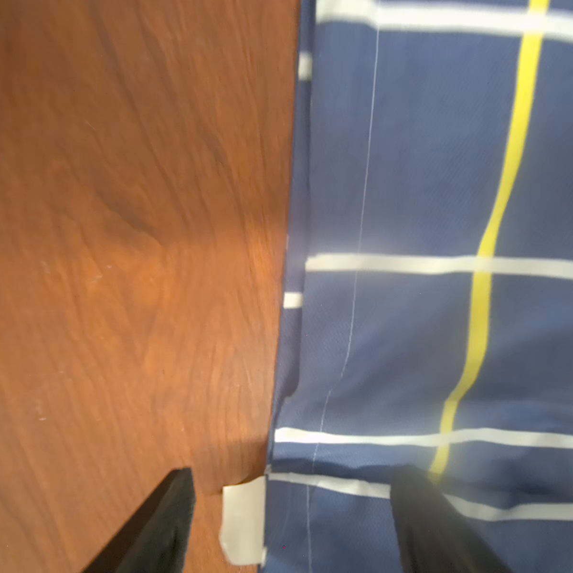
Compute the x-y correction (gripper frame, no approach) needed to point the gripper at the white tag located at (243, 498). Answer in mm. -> left 37 mm and down 127 mm
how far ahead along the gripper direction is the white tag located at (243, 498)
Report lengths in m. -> 0.070 m
